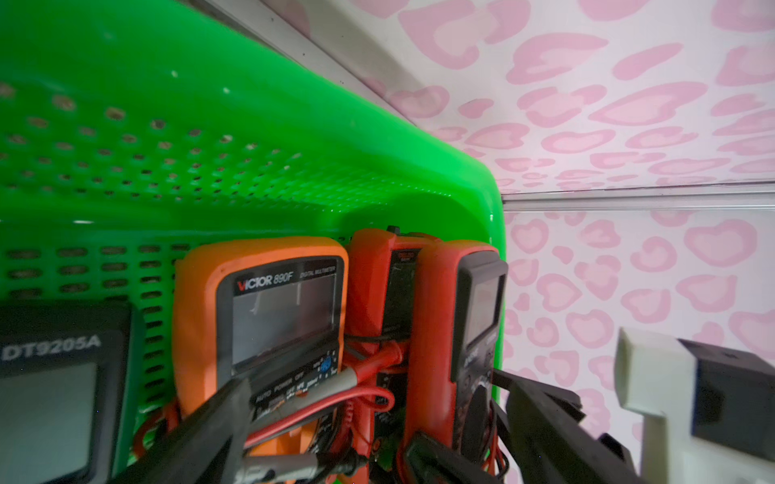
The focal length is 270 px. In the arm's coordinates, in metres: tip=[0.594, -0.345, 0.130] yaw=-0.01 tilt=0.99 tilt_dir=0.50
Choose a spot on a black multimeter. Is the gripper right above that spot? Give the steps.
Black multimeter: at (71, 345)
Spot straight below the gripper: (293, 355)
Error right in the picture ≈ -0.065 m
Error up in the picture ≈ 0.020 m
Picture right, in the arm's axes = (cos(yaw), sin(yaw)) = (cos(-0.01), sin(-0.01)) = (1.000, -0.010)
Picture up, in the arm's axes = (-sin(yaw), cos(yaw)) = (0.010, 1.000)
Move = error right · picture right + error up · picture up = -0.065 · (1.000, -0.010) + 0.020 · (0.010, 1.000) = (-0.065, 0.021) m
New position = tip + move = (0.594, -0.345) + (-0.065, 0.021) = (0.529, -0.324) m
Length of the move = √((-0.065)² + 0.021²) = 0.068 m
Lined up (within 0.02 m)? 0.068 ≥ 0.02, so no
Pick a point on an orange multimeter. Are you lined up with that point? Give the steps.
Orange multimeter: at (259, 293)
Spot straight below the gripper: (293, 355)
Error right in the picture ≈ -0.015 m
Error up in the picture ≈ 0.030 m
Picture right, in the arm's axes = (cos(yaw), sin(yaw)) = (cos(-0.01), sin(-0.01)) = (1.000, -0.010)
Picture up, in the arm's axes = (-sin(yaw), cos(yaw)) = (0.010, 1.000)
Move = error right · picture right + error up · picture up = -0.015 · (1.000, -0.010) + 0.030 · (0.010, 1.000) = (-0.015, 0.030) m
New position = tip + move = (0.594, -0.345) + (-0.015, 0.030) = (0.579, -0.315) m
Length of the move = √((-0.015)² + 0.030²) = 0.034 m
Lined up (within 0.02 m)? 0.034 ≥ 0.02, so no
